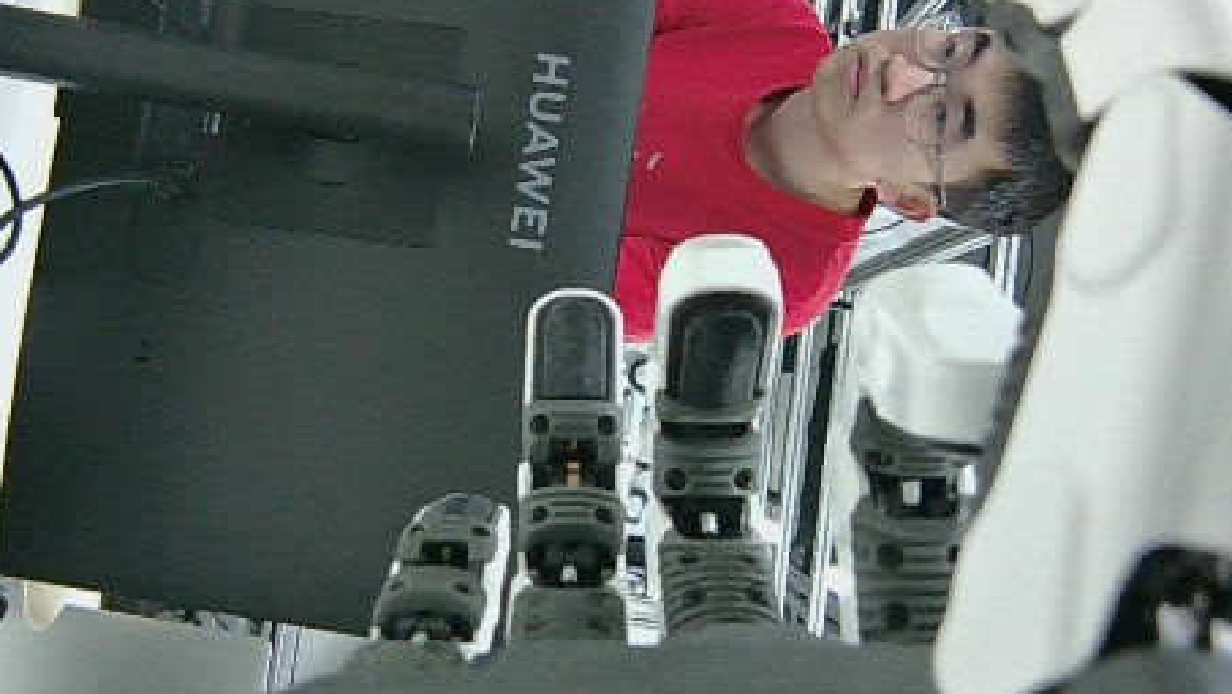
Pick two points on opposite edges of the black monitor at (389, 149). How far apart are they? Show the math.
Actual span: about 32.1 cm
Edge pixels: (60, 99), (624, 186)
Apparent span = sqrt((624 - 60)^2 + (186 - 99)^2) = 571 px
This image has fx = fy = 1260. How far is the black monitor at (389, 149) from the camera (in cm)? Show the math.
Distance from the camera = focal length * actual span / apparent span = 1260 * 32.1 / 571 = 70.8 cm
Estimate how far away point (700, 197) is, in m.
1.225
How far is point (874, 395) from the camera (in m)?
0.183
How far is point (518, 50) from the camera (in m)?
0.678
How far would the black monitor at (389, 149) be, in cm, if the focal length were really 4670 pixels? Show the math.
Distance from the camera = focal length * actual span / apparent span = 4670 * 32.1 / 571 = 262.5 cm
